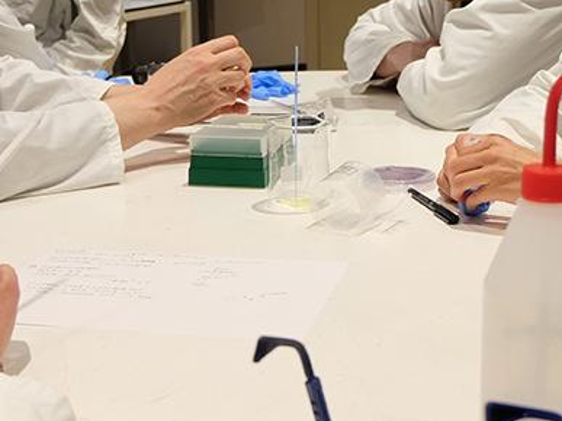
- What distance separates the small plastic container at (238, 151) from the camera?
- Depth: 144.2 centimetres.
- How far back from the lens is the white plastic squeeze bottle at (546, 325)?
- The depth is 81.6 centimetres.
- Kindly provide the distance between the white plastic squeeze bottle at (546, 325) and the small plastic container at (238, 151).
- That's roughly 68.8 centimetres.
